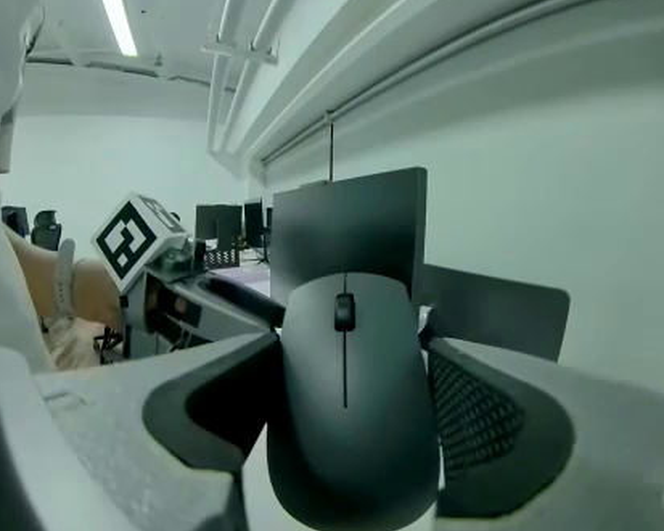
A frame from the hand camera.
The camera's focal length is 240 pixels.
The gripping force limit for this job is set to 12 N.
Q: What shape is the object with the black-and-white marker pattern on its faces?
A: A cube
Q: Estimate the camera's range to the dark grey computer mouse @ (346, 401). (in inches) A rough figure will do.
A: 3
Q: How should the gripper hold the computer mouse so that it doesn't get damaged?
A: Gently, by its sides
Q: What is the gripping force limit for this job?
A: The gripping force limit is 12 N.
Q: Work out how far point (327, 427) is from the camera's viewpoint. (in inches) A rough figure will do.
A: 3
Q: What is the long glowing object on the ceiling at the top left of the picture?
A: A strip light
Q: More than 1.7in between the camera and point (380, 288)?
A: yep
